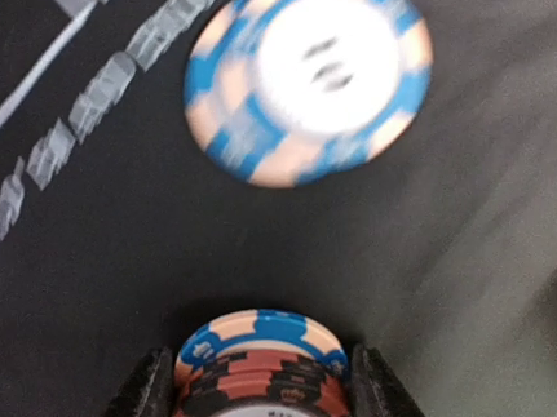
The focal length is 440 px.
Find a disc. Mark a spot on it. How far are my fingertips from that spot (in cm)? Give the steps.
Where the fingertips would meet: at (262, 370), depth ≈ 9.4 cm
Disc: at (309, 72), depth ≈ 8.4 cm
Ahead = object depth - fingertip depth = 8.4 - 9.4 = -1.0 cm
Right of the fingertips ≈ 0.9 cm
Down from the fingertips ≈ -6.6 cm
Total distance = √(ahead² + right² + down²) = √((-1.0)² + 0.9² + (-6.6)²) = 6.7 cm
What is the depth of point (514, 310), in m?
0.090
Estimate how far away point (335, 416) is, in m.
0.070
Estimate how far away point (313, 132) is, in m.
0.085
